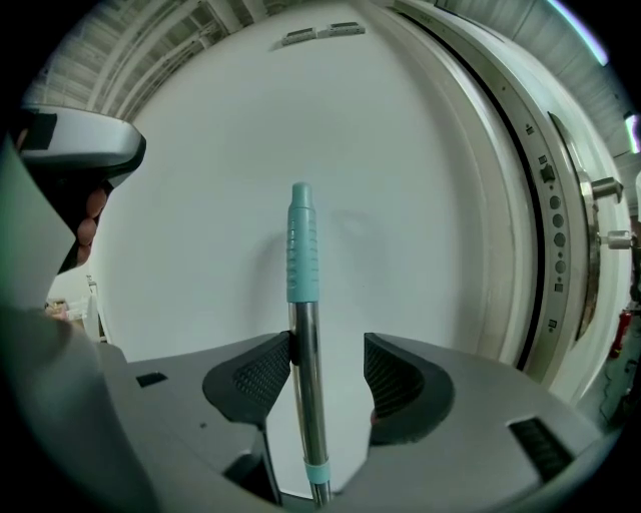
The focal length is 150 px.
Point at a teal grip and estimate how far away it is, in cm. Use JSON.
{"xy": [301, 214], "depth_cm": 10.4}
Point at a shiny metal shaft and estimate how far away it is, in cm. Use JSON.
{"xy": [303, 314], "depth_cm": 9.5}
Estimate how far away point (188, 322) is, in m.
0.167
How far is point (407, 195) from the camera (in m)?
0.137
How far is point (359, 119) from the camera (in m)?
0.143
